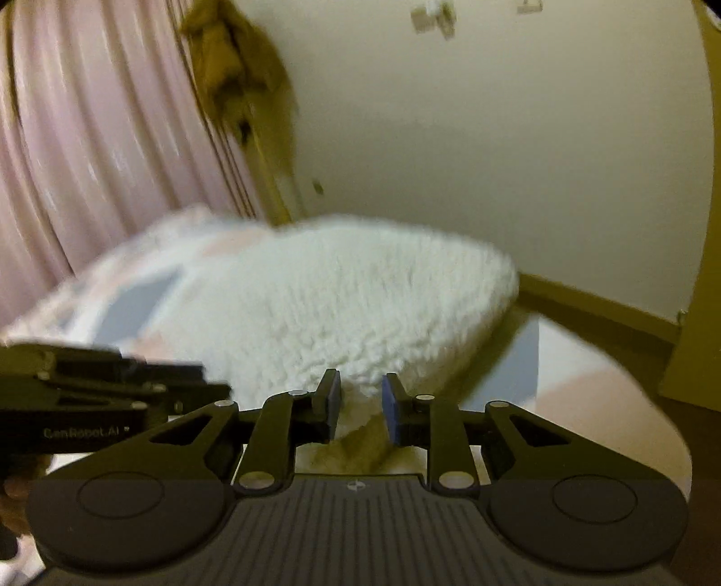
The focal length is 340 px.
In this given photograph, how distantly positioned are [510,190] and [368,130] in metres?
0.705

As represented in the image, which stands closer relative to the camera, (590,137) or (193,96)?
(590,137)

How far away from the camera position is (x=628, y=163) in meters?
0.703

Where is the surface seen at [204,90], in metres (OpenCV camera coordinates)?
(-0.768, -1.079, 1.295)

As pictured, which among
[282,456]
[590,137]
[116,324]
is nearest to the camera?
[282,456]

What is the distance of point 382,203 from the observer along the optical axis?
1.643 metres

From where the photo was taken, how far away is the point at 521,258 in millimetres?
1249

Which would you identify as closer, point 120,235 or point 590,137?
point 590,137

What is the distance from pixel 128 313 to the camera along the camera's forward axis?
0.439 meters

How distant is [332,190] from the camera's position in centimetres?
186.6

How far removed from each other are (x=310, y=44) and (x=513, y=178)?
1152 millimetres

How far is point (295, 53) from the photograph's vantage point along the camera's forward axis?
4.470 ft

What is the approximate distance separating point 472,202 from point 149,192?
1613mm

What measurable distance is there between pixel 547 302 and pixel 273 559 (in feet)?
4.917

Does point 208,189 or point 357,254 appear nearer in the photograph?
point 357,254

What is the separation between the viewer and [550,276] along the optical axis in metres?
1.189

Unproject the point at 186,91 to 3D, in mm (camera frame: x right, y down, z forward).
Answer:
(-949, -1186, 1398)

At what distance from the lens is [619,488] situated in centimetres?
4.4

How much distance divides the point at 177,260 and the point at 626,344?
1.422 meters

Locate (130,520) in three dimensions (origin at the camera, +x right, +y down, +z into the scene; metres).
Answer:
(-0.038, 0.036, 0.038)

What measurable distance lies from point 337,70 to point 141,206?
3.985ft

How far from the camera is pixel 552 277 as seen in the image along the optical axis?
1184mm

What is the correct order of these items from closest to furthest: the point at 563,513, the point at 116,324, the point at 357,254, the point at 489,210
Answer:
the point at 563,513 < the point at 357,254 < the point at 116,324 < the point at 489,210
